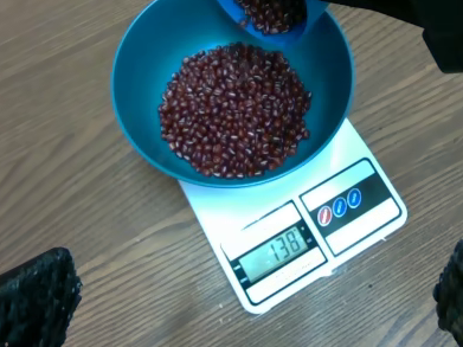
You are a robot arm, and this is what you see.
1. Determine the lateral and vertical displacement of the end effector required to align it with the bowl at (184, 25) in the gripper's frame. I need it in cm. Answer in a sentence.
That's 6.6 cm to the left and 1.4 cm up.
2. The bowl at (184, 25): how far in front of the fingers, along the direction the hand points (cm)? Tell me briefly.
About 25.1 cm along the axis.
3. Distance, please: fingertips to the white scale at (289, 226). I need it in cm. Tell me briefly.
My estimate: 21.7 cm.
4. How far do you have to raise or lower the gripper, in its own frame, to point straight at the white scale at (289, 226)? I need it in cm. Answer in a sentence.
In the gripper frame, the vertical correction needed to align with the white scale at (289, 226) is 12.9 cm down.
